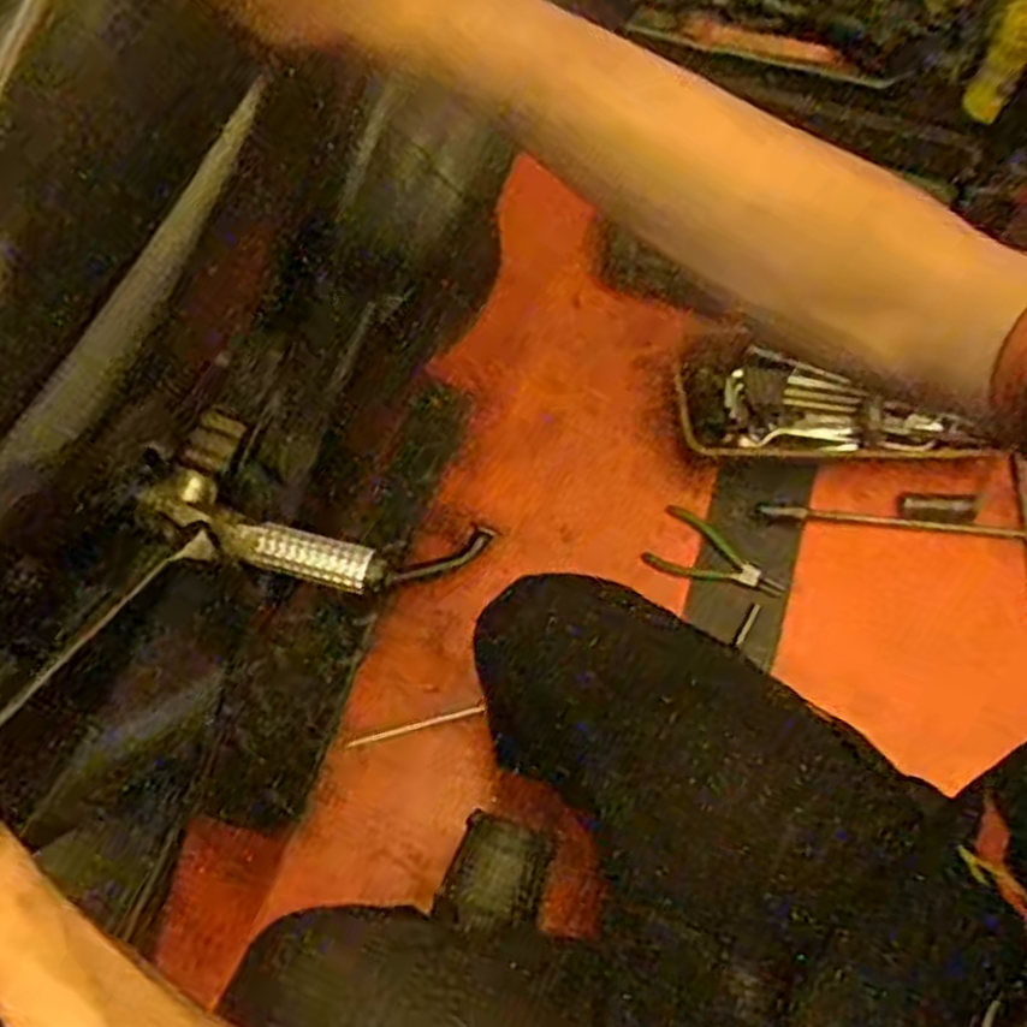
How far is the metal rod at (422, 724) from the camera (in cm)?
90.8
